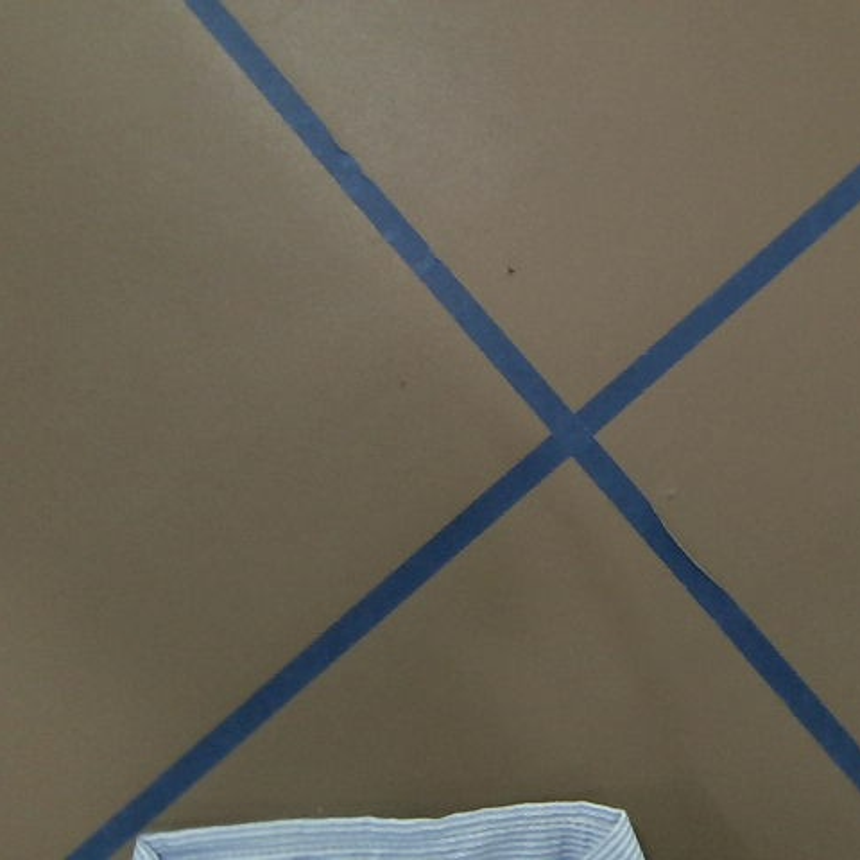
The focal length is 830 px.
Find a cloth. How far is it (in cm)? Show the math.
Pixel: (531, 832)
Opposite edges: (171, 831), (633, 831)
Size in pixels = 633 − 171 = 462 px
True size ≈ 15.4 cm
Distance = focal length × true size / size in pixels = 830 × 15.4 / 462 = 27.7 cm
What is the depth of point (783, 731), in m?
0.277
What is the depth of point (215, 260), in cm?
29.3
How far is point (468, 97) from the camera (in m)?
0.294
